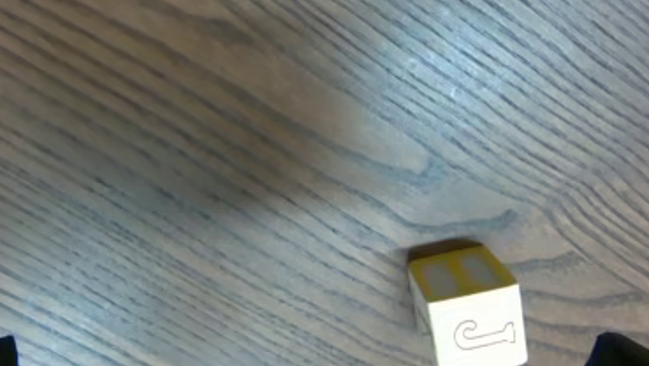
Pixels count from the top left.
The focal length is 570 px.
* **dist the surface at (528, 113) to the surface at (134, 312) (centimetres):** 16
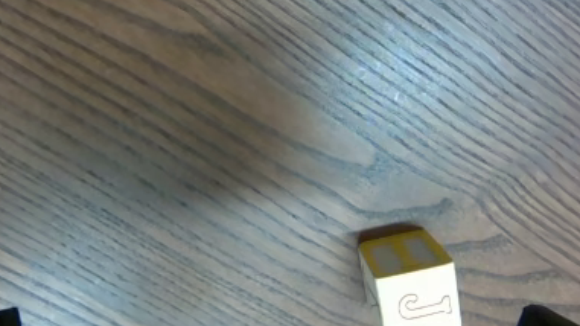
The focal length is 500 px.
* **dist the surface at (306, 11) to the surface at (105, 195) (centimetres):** 11
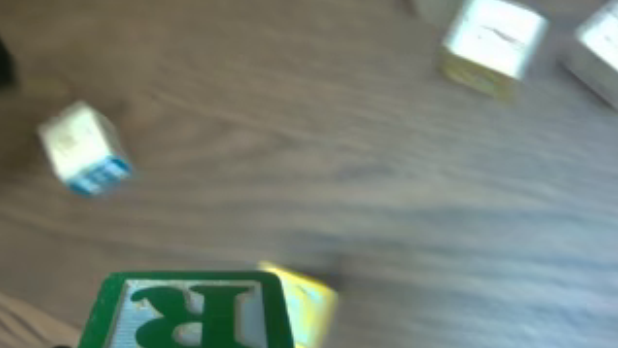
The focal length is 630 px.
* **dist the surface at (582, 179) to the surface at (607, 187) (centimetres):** 1
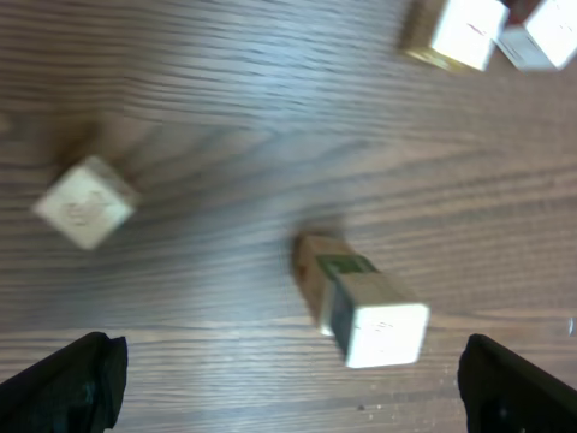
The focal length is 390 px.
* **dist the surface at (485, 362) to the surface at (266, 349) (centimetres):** 20
